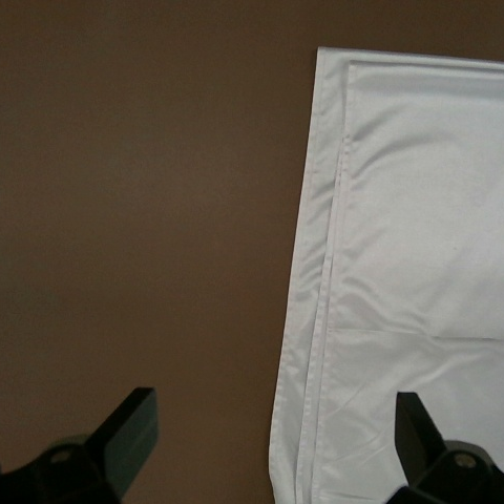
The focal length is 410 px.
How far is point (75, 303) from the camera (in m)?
0.590
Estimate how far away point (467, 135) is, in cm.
53.1
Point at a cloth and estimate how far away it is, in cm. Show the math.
Location: (463, 261)
Edge pixels: (452, 437), (453, 58)
Size in the image = √((453 - 452)² + (437 - 58)²) = 379 px
Actual size ≈ 51.3 cm
Depth = focal length × actual size / size in the image = 410 × 51.3 / 379 = 55.5 cm
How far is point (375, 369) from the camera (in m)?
0.566
